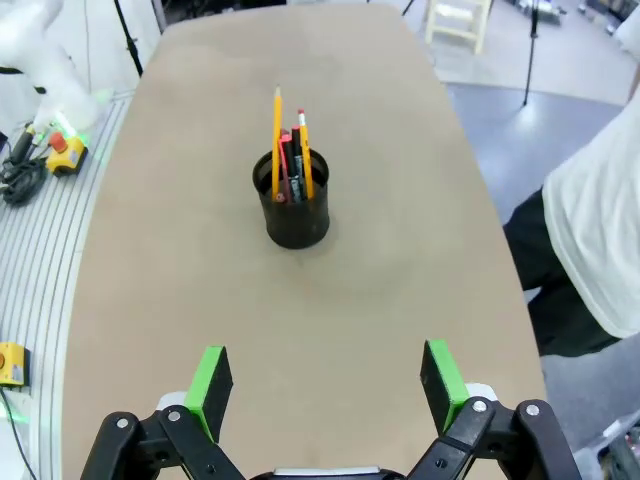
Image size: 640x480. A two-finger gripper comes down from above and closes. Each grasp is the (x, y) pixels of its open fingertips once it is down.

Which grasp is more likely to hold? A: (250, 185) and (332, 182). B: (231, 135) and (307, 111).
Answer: A

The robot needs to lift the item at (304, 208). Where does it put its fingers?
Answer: [[253, 194], [330, 166]]

